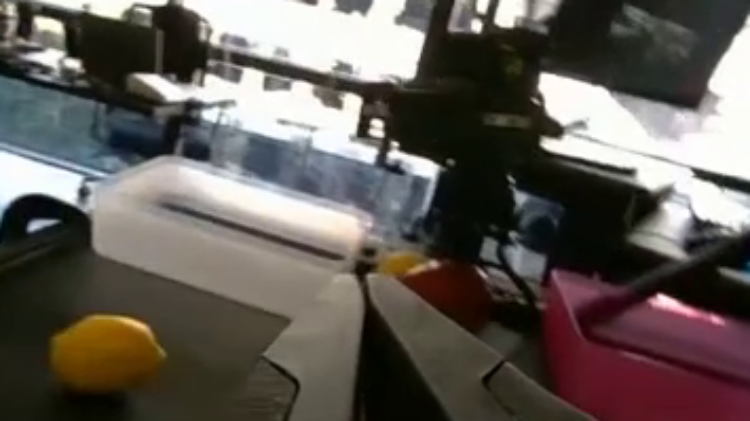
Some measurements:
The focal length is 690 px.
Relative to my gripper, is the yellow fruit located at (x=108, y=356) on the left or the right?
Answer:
From what I can see, left.
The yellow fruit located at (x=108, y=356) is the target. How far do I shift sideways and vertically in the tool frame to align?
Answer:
The gripper should go 0.124 m to the left and 0.184 m down.
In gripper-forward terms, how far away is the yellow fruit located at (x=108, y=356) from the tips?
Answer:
Around 0.264 m to go.
